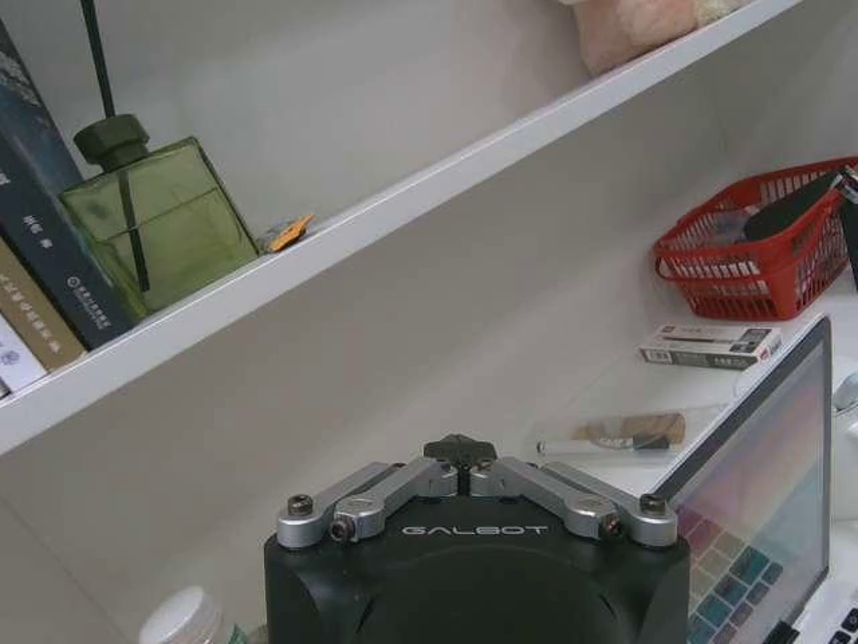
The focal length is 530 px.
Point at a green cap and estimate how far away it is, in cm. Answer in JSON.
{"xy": [111, 144], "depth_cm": 32.7}
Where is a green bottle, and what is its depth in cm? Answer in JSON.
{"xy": [162, 227], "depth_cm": 34.1}
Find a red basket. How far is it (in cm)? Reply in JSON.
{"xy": [770, 278], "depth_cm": 58.9}
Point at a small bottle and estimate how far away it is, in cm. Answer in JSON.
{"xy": [189, 617], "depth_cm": 28.1}
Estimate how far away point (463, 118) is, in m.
0.58
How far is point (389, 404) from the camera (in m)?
0.56
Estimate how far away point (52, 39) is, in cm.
40.8
